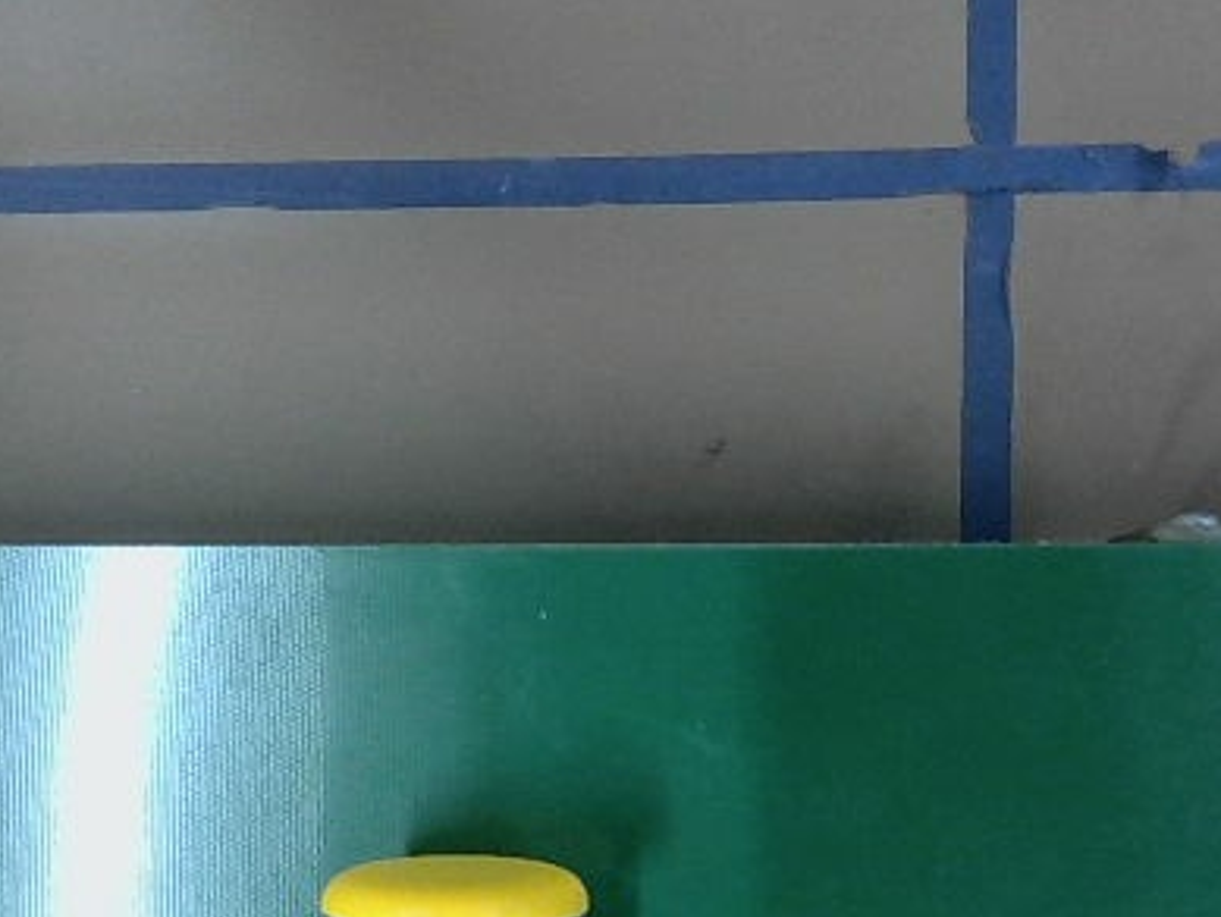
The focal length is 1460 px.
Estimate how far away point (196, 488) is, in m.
0.31
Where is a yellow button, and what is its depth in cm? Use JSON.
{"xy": [475, 912], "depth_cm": 20.9}
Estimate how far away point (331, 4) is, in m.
0.31
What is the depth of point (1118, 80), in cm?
29.6
